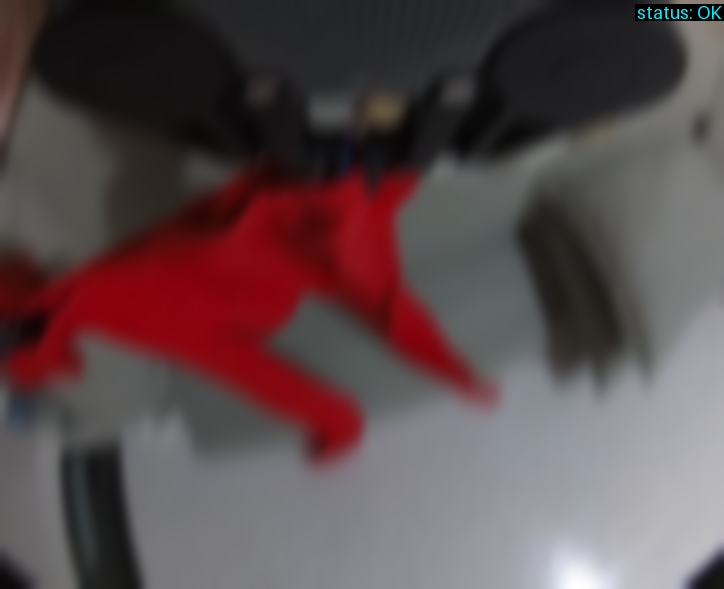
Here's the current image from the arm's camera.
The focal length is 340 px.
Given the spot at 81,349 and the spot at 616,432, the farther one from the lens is the spot at 616,432.
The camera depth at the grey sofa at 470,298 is 0.727m.
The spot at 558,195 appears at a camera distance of 0.634m.
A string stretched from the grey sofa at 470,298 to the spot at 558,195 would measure 0.311m.
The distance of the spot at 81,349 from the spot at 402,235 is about 0.613m.
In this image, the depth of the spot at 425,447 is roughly 0.665m.
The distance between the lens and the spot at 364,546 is 0.546m.
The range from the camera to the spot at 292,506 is 0.611m.
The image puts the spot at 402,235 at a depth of 0.578m.
